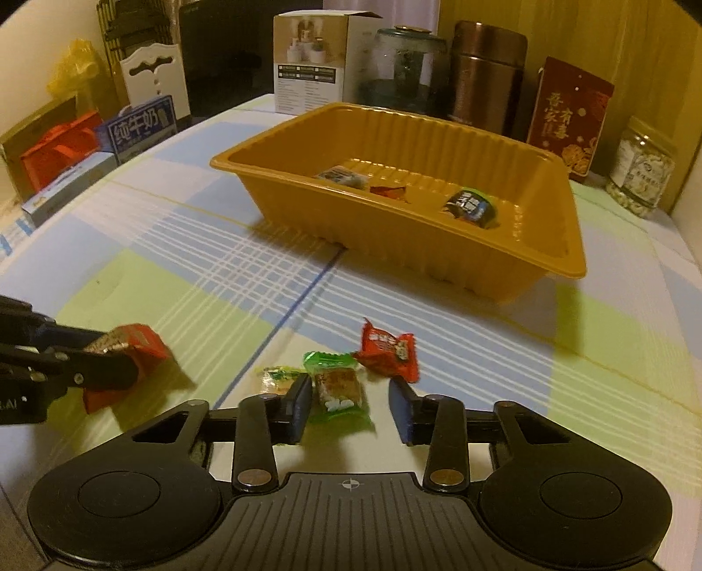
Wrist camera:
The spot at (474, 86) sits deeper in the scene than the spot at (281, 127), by 8.3 cm.
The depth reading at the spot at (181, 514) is 4.3 cm.
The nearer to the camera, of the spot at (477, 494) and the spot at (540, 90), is the spot at (477, 494).
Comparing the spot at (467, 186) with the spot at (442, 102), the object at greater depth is the spot at (442, 102).
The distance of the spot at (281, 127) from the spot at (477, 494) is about 31.5 cm.
